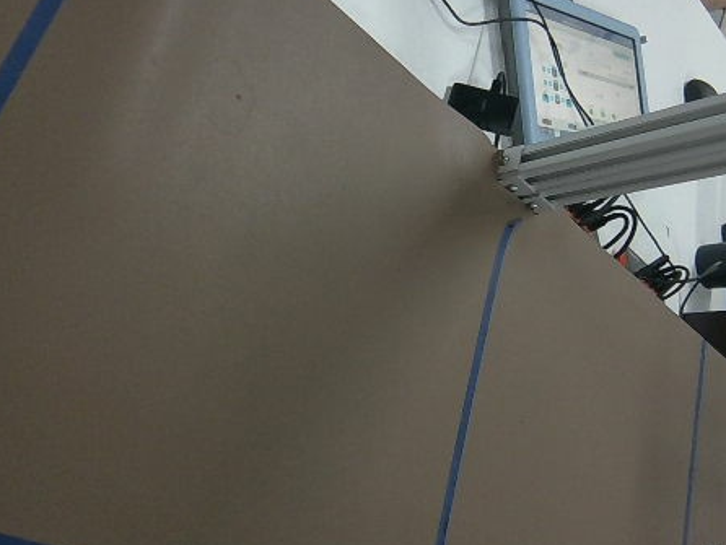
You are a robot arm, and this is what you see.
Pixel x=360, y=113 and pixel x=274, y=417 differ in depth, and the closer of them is pixel x=274, y=417.
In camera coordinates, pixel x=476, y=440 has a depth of 0.610 m.
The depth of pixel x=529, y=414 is 0.661 m.
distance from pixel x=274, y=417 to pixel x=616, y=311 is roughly 0.440 m
